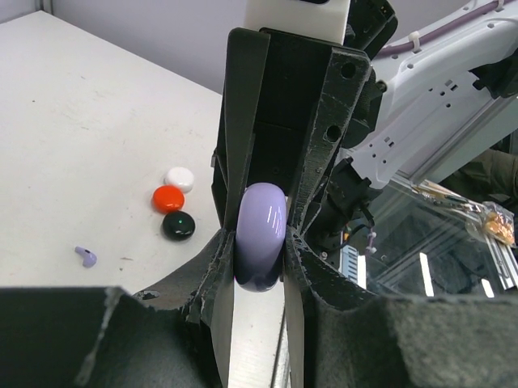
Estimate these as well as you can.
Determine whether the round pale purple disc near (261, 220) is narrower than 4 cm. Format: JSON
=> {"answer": true}
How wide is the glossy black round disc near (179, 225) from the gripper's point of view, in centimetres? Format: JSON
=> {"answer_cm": 4.6}
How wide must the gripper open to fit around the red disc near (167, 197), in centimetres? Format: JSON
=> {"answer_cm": 4.7}
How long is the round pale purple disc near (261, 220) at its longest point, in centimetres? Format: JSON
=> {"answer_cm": 4.5}
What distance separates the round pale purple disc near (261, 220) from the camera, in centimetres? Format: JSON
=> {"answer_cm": 12.5}
